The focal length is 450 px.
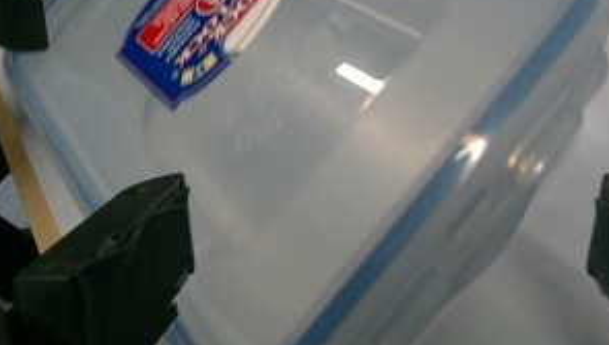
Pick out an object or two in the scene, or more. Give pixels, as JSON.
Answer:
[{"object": "lid", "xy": [327, 127]}]

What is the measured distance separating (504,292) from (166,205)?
104mm

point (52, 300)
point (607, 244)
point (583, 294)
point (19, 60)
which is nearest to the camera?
point (52, 300)

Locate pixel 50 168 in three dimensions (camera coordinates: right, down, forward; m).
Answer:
(-0.144, -0.003, 0.272)

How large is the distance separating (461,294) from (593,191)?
0.05 meters

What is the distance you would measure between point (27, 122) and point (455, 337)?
11.36 inches

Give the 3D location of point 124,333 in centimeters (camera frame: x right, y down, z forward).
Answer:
(-2.5, 2.3, 6.7)

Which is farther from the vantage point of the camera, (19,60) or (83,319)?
(19,60)

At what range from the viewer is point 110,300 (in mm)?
65

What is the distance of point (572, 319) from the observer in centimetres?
12.0

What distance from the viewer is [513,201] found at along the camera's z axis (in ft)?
0.45

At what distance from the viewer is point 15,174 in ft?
0.94

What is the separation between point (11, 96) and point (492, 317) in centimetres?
33.5

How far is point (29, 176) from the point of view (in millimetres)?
277

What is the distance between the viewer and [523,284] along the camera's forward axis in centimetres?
12.9

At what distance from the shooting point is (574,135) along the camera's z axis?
133mm

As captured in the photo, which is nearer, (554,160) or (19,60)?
(554,160)

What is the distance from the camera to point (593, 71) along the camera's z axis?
137 millimetres
